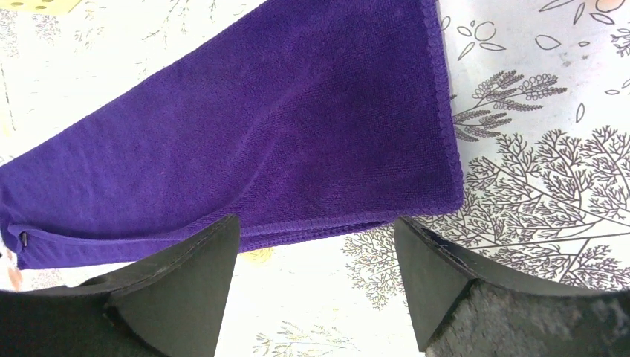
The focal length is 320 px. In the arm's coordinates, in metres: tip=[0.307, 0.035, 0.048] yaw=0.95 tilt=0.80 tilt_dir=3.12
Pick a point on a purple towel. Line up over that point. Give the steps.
Purple towel: at (287, 132)
Where the gripper would land: (353, 197)
Gap right in the picture ~ -0.043 m
Gap up in the picture ~ 0.036 m
Picture right, in the arm's axes = (cos(yaw), sin(yaw)) = (cos(0.95), sin(0.95)) = (0.582, 0.813)
Picture up, in the arm's axes = (-sin(yaw), cos(yaw)) = (-0.813, 0.582)
Move = gap right * picture right + gap up * picture up = -0.043 * (0.582, 0.813) + 0.036 * (-0.813, 0.582) = (-0.054, -0.014) m
Goal = tip + move = (0.307, 0.035) + (-0.054, -0.014) = (0.253, 0.021) m
Length of the move = sqrt((-0.054)**2 + (-0.014)**2) = 0.056 m
Already lined up (within 0.02 m)? 0.056 >= 0.02, so no
